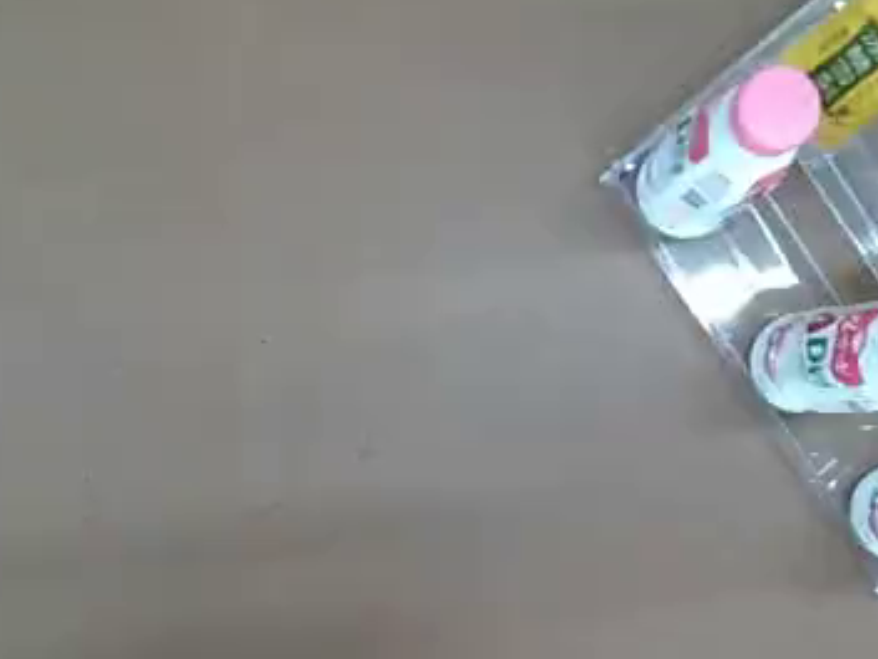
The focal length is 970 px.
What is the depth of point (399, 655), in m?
0.671
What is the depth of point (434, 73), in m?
0.649
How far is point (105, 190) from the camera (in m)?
0.653
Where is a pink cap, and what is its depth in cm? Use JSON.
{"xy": [774, 105], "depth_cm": 45.1}
